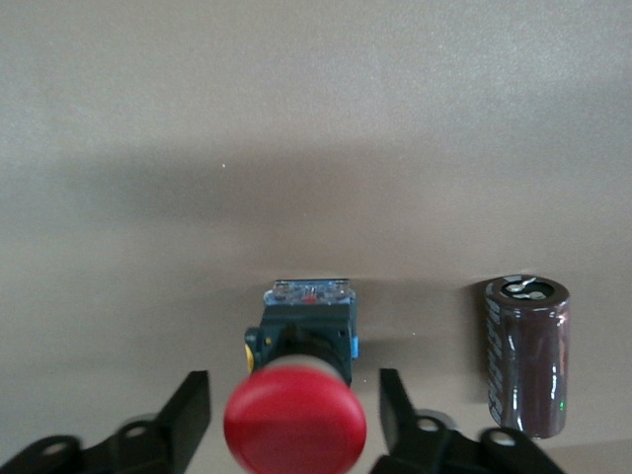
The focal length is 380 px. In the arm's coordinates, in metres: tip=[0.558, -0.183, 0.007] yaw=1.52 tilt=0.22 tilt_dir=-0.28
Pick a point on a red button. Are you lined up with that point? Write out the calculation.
Red button: pixel (294, 420)
Going straight down, the gripper lands at: (299, 361)
Error right in the image ~ 0.007 m
Error up in the image ~ 0.033 m (measured parallel to the ground, though from here the point appears below the landing spot)
Image right, in the arm's axes = (cos(yaw), sin(yaw)) = (cos(1.52), sin(1.52)) = (0.051, 0.999)
Image up, in the arm's axes = (-sin(yaw), cos(yaw)) = (-0.999, 0.051)
Move = error right * image right + error up * image up = 0.007 * (0.051, 0.999) + 0.033 * (-0.999, 0.051) = (-0.033, 0.009) m
Goal = tip + move = (0.558, -0.183) + (-0.033, 0.009) = (0.525, -0.174) m
Distance to move = sqrt((-0.033)**2 + 0.009**2) = 0.034 m
Lined up (within 0.02 m)? 0.034 >= 0.02, so no
